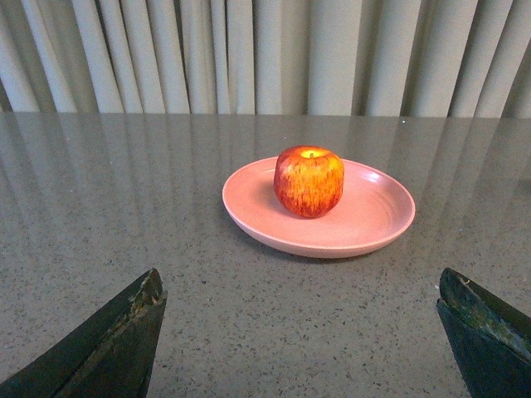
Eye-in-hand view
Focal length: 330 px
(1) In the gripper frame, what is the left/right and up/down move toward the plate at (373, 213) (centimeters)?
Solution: Move 11 cm right and 11 cm down.
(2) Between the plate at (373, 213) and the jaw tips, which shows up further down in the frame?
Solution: The jaw tips are further down in the frame.
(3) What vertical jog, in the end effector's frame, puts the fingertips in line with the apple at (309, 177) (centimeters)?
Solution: Shift 6 cm down.
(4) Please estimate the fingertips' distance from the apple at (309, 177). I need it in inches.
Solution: I estimate 8 in.
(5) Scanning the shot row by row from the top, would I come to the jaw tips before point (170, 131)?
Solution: No.
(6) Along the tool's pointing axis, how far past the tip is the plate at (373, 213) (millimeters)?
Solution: The plate at (373, 213) is 218 mm ahead.
